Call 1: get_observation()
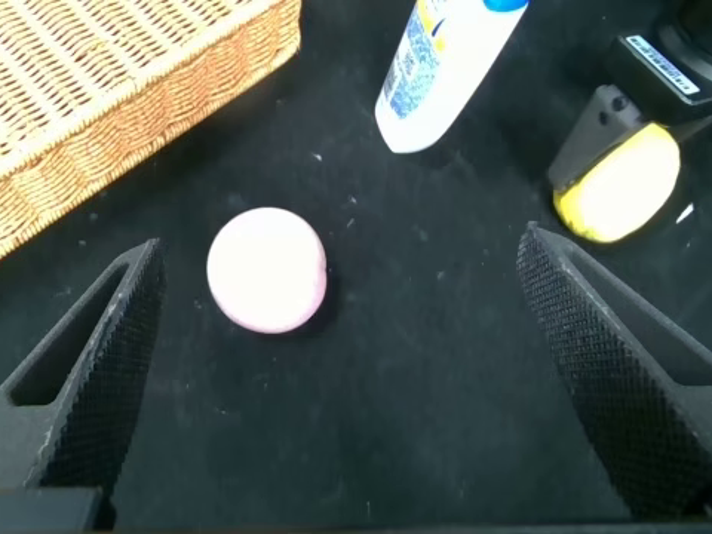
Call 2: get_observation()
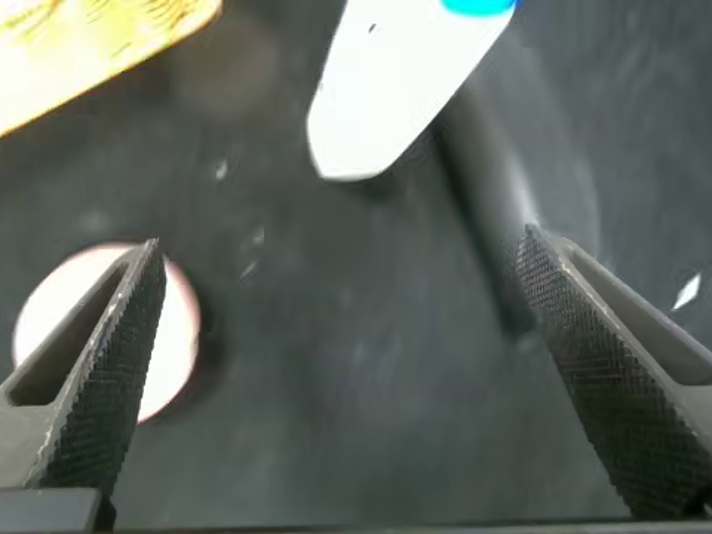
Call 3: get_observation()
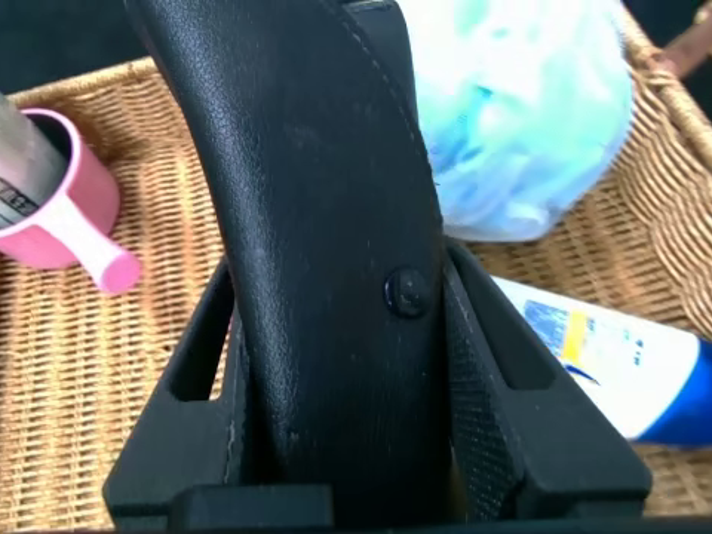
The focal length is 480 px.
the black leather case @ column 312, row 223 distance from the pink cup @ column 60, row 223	20.2 cm
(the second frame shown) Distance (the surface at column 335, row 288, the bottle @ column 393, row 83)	10.7 cm
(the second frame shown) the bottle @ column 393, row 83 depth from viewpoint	15.4 cm
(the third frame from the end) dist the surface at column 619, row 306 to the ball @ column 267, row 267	18.1 cm
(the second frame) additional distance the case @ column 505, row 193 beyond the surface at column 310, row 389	4.7 cm
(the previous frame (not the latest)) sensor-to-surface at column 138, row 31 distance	21.2 cm
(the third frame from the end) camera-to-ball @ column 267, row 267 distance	25.1 cm
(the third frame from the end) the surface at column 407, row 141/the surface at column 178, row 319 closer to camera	the surface at column 178, row 319
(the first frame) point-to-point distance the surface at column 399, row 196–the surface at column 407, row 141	3.6 cm
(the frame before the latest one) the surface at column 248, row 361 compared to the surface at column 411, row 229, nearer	the surface at column 248, row 361
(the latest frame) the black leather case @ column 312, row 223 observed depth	8.5 cm
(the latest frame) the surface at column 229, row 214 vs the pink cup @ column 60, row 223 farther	the pink cup @ column 60, row 223
